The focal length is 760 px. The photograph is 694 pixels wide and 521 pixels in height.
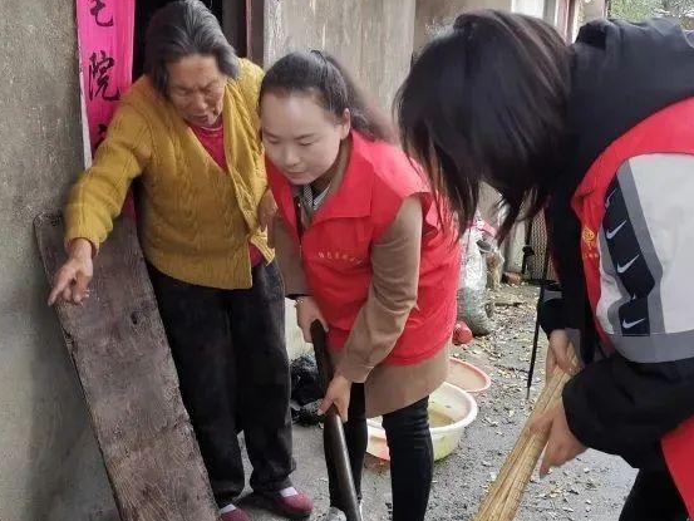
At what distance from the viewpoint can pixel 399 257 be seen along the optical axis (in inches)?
96.4

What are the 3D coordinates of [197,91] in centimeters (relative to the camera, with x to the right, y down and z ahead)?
(-52, -59, 275)

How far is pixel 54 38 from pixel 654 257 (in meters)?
2.12

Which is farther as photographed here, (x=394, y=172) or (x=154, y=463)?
(x=154, y=463)

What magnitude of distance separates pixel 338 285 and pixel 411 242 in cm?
39

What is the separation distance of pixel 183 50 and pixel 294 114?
0.61 m

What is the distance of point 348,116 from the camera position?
247 cm

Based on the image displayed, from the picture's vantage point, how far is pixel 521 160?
147cm

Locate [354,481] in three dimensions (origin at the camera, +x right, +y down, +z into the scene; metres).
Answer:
(0.03, 0.91, 3.10)

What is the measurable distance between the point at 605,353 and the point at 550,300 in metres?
0.51

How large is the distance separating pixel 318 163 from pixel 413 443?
43.4 inches

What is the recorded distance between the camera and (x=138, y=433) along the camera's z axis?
2.86m

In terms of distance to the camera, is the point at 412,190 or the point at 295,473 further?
the point at 295,473

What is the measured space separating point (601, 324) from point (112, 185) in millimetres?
1863

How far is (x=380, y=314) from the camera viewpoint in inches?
98.6

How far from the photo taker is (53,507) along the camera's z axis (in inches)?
117

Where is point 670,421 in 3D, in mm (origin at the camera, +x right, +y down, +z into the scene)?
(620, 307, 1409)

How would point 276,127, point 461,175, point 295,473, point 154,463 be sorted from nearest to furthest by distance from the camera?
point 461,175 < point 276,127 < point 154,463 < point 295,473

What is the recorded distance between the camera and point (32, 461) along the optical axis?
2805mm

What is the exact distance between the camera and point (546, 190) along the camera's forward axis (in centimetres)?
156

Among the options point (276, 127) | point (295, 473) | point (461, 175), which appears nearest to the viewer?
point (461, 175)

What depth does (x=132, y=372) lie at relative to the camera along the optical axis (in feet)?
9.42

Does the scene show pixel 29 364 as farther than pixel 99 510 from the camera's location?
No
